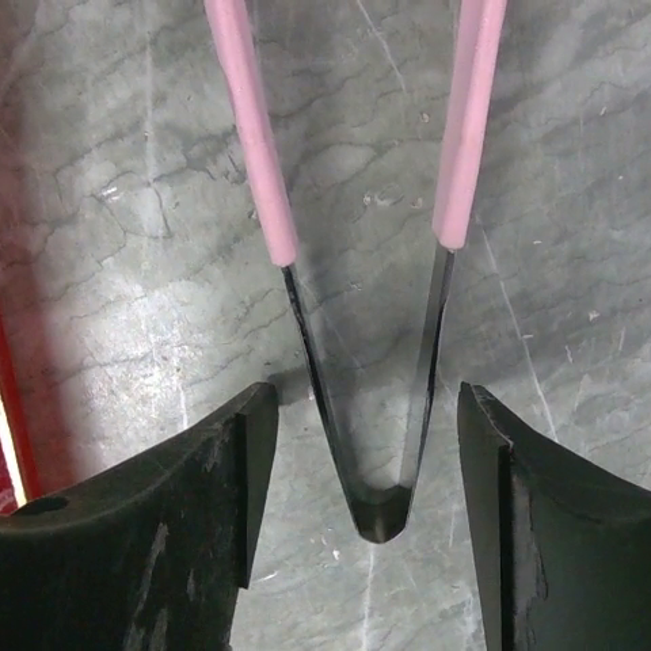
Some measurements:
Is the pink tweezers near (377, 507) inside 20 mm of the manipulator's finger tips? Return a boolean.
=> False
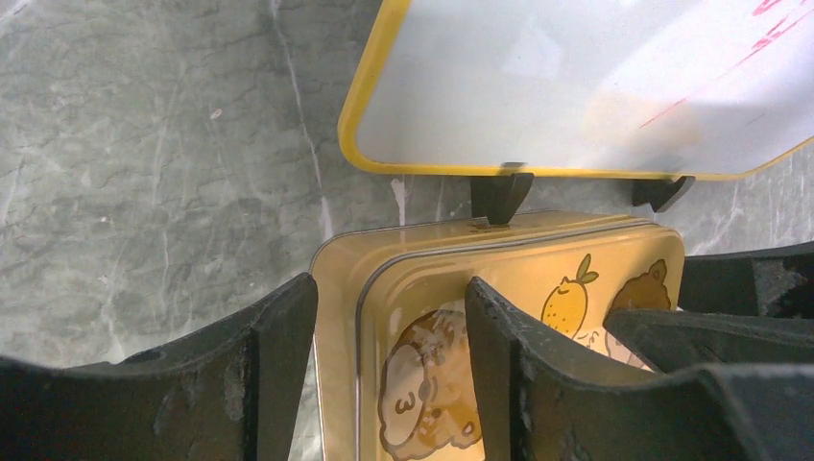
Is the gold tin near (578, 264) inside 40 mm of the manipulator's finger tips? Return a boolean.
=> False
